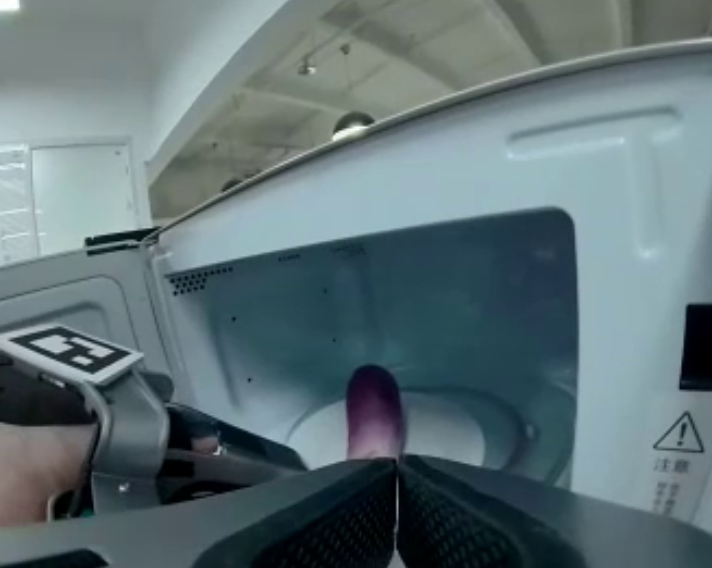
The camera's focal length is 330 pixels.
[INFO] the round white plate observed depth: 25 cm.
[INFO] d(point (240, 266), point (493, 194)): 27 cm.
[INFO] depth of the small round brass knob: No small round brass knob visible.
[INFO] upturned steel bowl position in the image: Upturned steel bowl not found.
